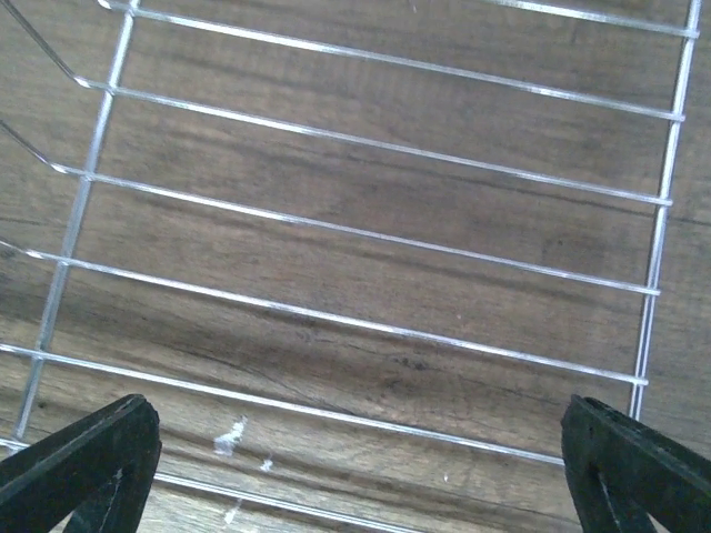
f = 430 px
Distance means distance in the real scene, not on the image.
Measured point to point, pixel column 472, row 374 and pixel column 679, row 261 are 92 millimeters apart.
Looking through the camera, pixel column 389, row 511 is about 161 millimeters away.
The z-distance from the camera to pixel column 679, row 261 is 167 millimeters.
Along the camera's viewing axis, pixel column 454, row 224 is 170 millimeters out.
The camera sees pixel column 472, row 374 at a depth of 165 millimeters.
The range from the camera to pixel column 304, row 210 is 172 millimeters.
